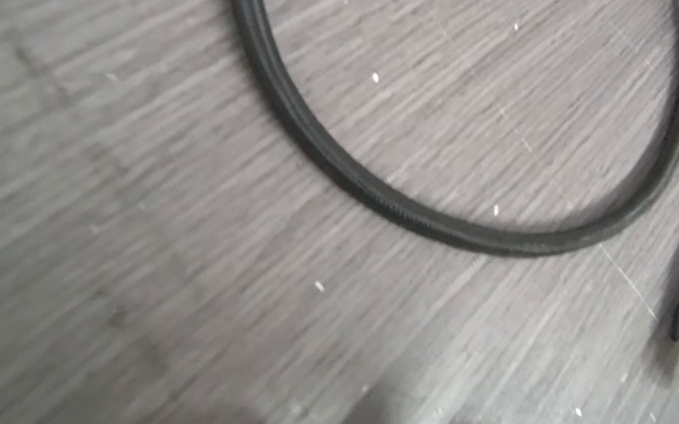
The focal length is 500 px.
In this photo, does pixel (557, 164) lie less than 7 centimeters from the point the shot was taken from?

No

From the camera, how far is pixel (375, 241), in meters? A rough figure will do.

0.12 meters

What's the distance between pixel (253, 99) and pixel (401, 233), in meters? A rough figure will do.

0.04 meters

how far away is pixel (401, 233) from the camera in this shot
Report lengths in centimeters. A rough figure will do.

12 centimeters

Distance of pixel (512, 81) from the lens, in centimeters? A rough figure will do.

14 centimeters

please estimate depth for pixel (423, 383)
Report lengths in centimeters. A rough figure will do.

12 centimeters

